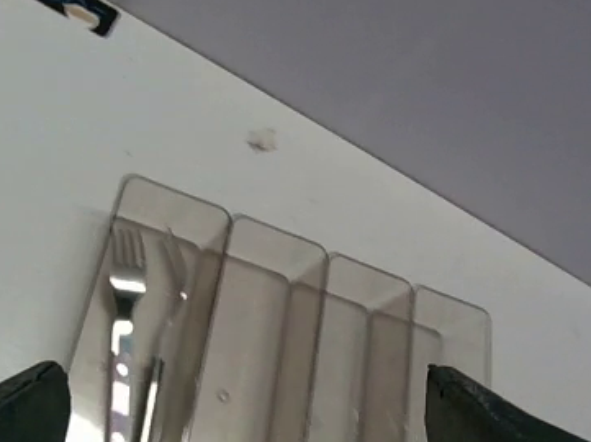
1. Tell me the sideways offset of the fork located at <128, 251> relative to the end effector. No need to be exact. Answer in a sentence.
It comes to 10 cm left.
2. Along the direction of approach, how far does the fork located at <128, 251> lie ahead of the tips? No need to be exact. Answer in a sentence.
I'd say 24 cm.
